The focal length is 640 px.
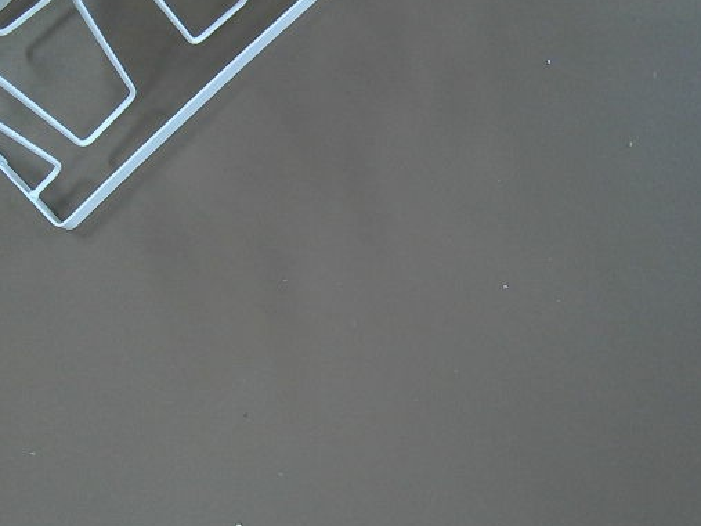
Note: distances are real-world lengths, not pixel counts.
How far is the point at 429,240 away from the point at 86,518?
0.252 metres

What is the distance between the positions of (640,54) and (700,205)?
9.3cm

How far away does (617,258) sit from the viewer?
372mm

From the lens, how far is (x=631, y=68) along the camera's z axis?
381mm

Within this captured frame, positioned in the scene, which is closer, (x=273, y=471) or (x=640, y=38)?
(x=273, y=471)

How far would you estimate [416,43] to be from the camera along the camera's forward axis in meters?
0.381

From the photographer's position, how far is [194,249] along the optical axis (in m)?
0.369

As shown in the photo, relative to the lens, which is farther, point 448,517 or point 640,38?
point 640,38

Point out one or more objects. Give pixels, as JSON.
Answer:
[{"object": "wire rack", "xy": [87, 100]}]

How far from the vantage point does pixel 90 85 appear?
37.5cm

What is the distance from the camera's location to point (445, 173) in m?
0.374

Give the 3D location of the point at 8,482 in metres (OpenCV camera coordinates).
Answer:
(-0.196, 0.126, 0.356)

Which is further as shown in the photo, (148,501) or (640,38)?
(640,38)

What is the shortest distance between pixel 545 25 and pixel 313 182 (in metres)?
0.162

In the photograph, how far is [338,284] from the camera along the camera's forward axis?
36.8cm

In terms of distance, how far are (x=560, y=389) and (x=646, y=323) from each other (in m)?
0.061

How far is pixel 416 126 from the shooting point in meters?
0.377

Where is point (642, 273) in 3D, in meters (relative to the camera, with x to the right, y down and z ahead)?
(0.165, 0.006, 0.371)
